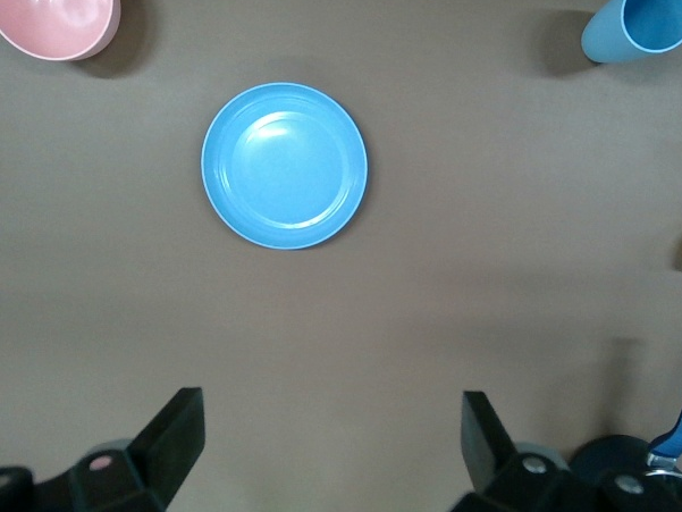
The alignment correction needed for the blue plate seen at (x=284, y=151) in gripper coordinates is 0.086 m to the left and 0.125 m up.
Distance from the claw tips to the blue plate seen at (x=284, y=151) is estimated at 0.423 m.
